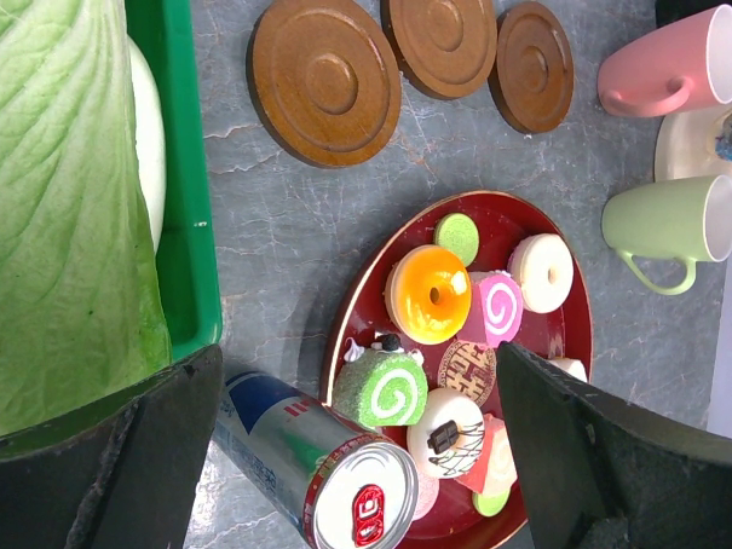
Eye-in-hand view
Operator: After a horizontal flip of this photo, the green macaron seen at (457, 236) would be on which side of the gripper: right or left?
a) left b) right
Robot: a) left
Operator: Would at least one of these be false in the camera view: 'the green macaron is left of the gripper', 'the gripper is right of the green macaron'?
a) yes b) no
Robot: a) yes
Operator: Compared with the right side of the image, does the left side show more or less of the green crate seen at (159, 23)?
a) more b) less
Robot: a) more
